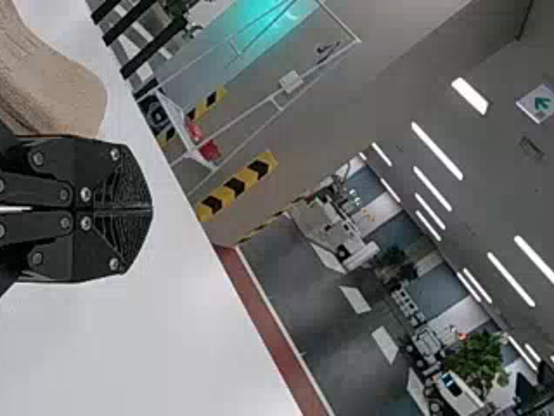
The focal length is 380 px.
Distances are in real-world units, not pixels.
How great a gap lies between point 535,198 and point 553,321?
390.0 cm

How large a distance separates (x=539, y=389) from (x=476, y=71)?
4.481 meters

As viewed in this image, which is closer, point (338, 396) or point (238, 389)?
point (238, 389)

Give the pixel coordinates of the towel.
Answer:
[61, 85]

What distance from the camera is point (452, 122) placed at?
489.5cm

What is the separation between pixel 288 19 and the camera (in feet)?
8.191

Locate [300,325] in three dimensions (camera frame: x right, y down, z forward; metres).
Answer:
(0.218, 1.094, 3.519)

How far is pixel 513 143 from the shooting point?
12.618ft

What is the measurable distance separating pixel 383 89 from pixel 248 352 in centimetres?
220.3

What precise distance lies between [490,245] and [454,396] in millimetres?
2827

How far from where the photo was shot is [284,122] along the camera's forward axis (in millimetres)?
2316

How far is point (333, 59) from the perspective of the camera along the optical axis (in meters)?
2.233

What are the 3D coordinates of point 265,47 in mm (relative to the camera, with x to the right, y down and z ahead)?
(-76, -1074, 2508)

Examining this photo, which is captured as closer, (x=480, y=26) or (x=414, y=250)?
(x=480, y=26)

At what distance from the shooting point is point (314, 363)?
317.2cm

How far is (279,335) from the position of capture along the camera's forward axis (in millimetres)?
2917

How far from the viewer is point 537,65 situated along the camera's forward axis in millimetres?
2742

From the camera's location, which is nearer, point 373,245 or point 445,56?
point 445,56
